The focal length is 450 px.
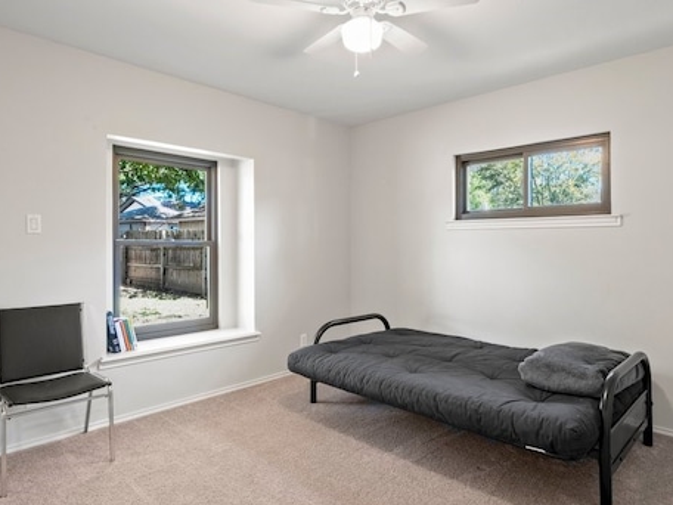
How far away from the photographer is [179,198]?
3.73 metres

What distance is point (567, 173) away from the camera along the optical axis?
3.29 m

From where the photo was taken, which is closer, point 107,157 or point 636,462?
point 636,462

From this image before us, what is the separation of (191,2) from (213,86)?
1243 mm

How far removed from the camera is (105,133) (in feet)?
9.78

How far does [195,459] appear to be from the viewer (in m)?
2.51

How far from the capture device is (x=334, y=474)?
2.36 metres

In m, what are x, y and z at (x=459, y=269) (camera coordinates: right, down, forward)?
(1.03, 0.14, 3.79)

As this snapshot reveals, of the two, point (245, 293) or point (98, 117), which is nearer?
point (98, 117)

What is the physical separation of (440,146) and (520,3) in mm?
1663

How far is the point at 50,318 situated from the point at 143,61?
1.74m

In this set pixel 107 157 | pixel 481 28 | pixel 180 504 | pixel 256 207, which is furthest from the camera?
pixel 256 207

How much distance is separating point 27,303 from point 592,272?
3.57 meters

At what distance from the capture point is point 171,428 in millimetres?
2927

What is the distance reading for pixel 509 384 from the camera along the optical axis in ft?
7.88

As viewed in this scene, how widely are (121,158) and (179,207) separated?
0.58 metres

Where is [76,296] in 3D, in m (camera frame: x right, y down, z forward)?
(-1.64, 0.27, 2.87)

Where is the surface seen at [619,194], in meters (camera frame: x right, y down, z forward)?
(1.85, -0.38, 2.97)

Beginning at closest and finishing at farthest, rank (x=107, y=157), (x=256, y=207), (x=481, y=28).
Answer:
(x=481, y=28), (x=107, y=157), (x=256, y=207)

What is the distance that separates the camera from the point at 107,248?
123 inches

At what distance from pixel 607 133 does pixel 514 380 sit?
181 cm

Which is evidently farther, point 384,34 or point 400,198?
point 400,198

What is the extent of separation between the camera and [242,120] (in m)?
3.75
